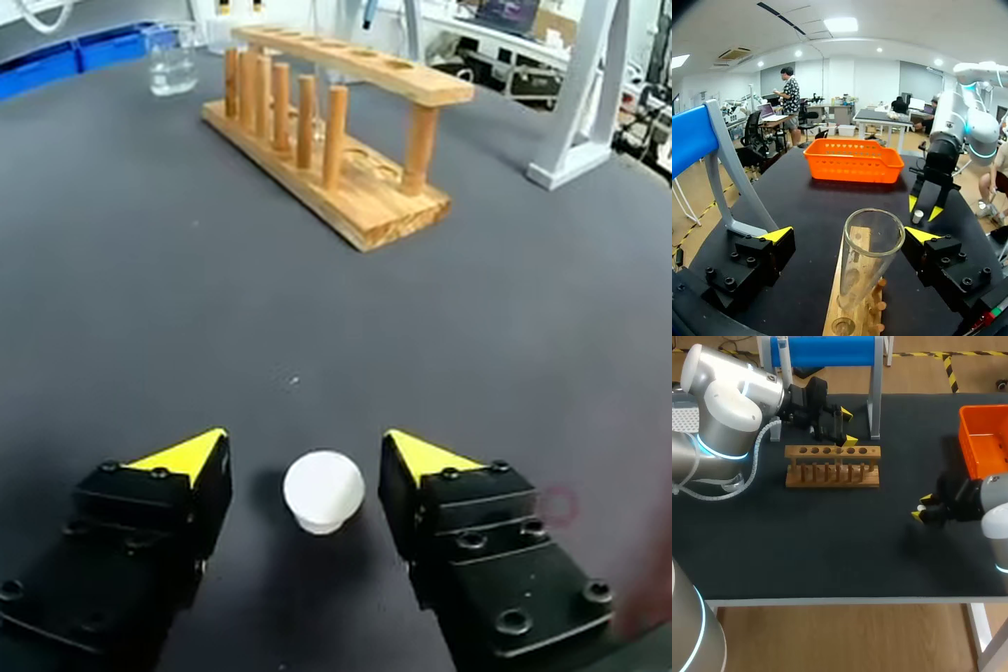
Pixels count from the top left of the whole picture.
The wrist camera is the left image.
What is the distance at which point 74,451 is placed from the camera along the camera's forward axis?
127 mm

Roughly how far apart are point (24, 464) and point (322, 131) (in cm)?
27.9

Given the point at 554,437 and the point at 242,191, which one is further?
the point at 242,191

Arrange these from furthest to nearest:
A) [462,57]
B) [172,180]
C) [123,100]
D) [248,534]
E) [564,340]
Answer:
[462,57], [123,100], [172,180], [564,340], [248,534]

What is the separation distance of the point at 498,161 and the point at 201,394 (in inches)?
11.61

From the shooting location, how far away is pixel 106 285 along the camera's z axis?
0.184 m

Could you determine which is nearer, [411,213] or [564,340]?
[564,340]

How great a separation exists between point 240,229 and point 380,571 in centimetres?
18.3

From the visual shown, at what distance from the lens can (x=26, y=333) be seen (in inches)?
6.21

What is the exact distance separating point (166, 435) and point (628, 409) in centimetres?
19.5

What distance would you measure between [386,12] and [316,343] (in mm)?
2522

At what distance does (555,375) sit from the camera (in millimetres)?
165

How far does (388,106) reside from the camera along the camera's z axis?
1.233 feet

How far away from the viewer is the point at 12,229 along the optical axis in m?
0.210

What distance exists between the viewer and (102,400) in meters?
0.142

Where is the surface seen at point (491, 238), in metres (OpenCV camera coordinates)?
(0.094, -0.056, 0.228)

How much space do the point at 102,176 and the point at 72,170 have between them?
39 mm

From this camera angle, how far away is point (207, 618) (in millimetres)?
98

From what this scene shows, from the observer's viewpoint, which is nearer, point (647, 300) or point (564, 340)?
point (564, 340)

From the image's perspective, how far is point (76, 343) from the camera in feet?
0.520

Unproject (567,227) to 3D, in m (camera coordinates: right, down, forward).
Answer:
(0.163, -0.070, 0.246)

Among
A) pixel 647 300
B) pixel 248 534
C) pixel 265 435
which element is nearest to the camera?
pixel 248 534

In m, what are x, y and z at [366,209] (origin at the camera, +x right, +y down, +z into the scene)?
(0.017, -0.068, 0.213)
